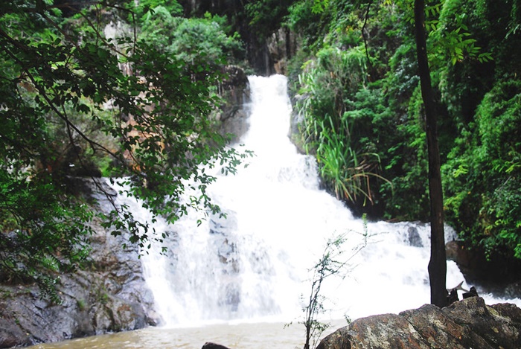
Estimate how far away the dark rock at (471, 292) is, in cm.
295.0
